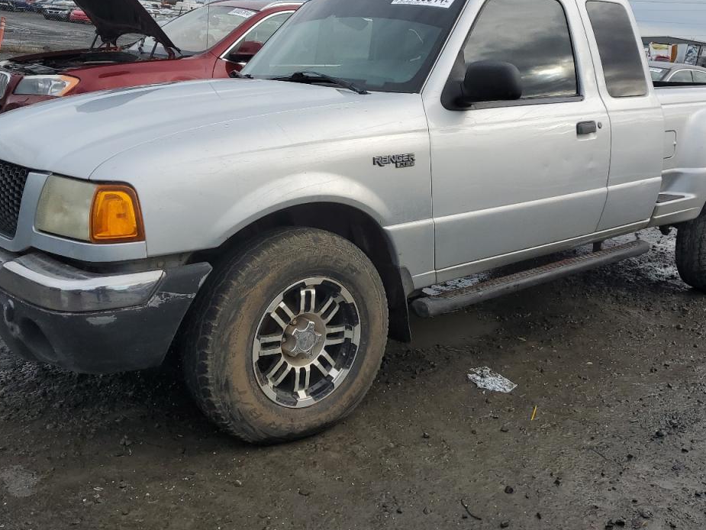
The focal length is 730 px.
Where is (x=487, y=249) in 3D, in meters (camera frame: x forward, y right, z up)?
(3.60, 0.67, 0.08)

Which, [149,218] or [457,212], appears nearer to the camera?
[149,218]

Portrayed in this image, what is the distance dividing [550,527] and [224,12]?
6280mm

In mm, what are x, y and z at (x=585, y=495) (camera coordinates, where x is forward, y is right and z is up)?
(2835, 899, -885)

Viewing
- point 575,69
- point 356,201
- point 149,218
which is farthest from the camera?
point 575,69

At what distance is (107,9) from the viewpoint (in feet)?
21.5

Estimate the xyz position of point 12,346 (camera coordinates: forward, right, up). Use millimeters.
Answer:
(2802, -1273, -302)

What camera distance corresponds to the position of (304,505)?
2.72m

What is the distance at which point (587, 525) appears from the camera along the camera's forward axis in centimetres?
266

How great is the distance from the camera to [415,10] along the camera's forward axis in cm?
363

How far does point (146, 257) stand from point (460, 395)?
5.77ft

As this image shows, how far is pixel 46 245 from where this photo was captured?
266 centimetres

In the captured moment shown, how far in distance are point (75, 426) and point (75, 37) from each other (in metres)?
32.9

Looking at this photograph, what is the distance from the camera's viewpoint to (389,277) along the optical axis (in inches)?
132

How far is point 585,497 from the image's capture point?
9.26ft

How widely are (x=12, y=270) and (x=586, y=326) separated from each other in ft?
11.0

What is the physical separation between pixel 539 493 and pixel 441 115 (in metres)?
1.64

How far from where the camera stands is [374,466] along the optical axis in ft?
9.79

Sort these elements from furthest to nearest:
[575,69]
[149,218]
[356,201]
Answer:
[575,69], [356,201], [149,218]

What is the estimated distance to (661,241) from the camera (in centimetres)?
692

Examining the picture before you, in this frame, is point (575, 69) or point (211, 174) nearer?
point (211, 174)

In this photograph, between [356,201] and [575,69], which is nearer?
[356,201]

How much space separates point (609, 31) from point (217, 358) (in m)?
3.05
